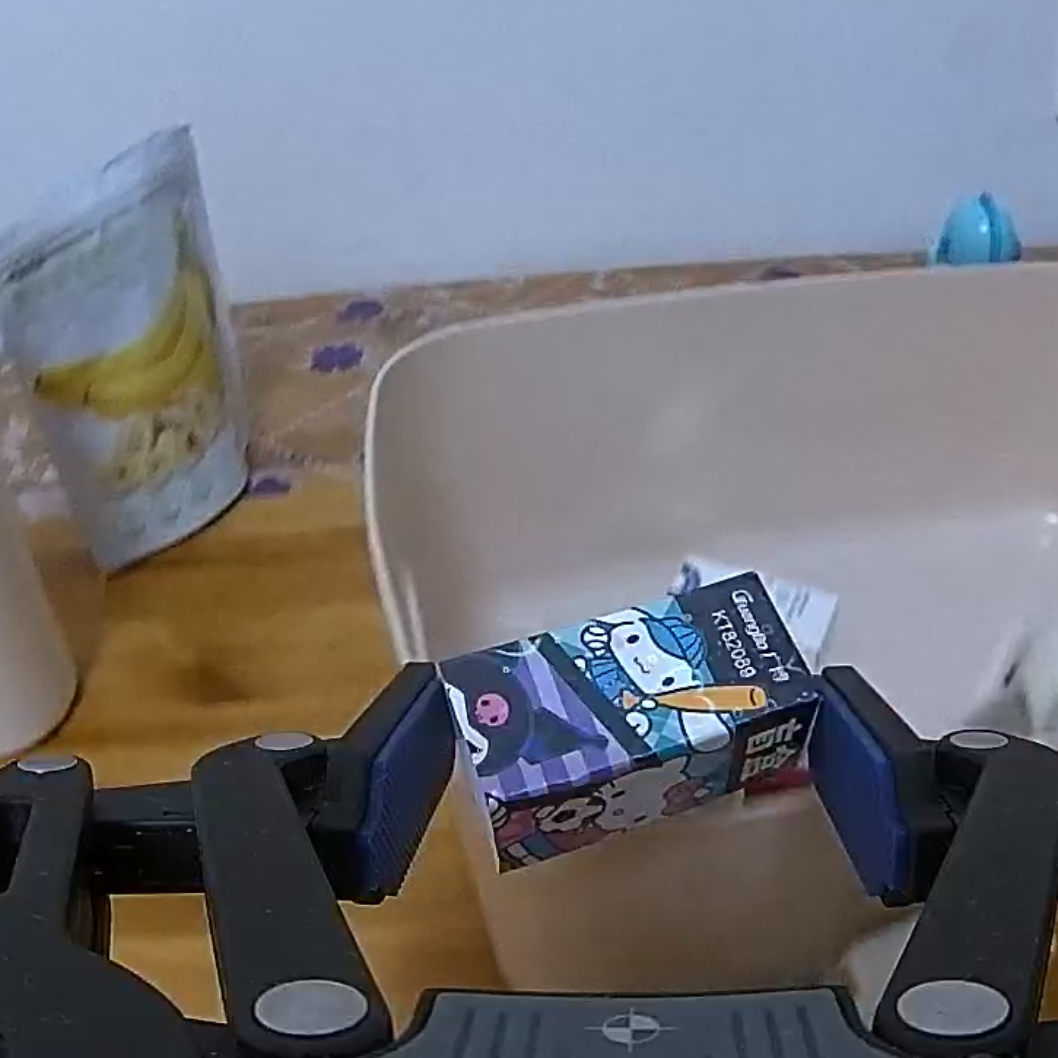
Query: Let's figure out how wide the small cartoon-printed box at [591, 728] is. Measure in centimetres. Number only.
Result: 2.9
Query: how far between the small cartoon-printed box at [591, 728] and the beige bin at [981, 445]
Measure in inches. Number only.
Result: 12.8
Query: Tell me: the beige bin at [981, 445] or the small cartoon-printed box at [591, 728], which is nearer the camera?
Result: small cartoon-printed box
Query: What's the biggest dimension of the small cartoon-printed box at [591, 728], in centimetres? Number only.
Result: 4.6
